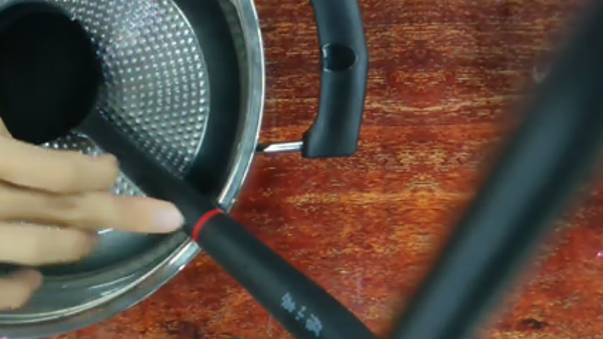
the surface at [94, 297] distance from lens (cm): 37.3
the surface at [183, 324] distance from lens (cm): 45.4
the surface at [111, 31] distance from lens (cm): 43.9
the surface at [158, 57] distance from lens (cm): 43.8
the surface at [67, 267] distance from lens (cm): 41.8
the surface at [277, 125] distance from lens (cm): 45.2
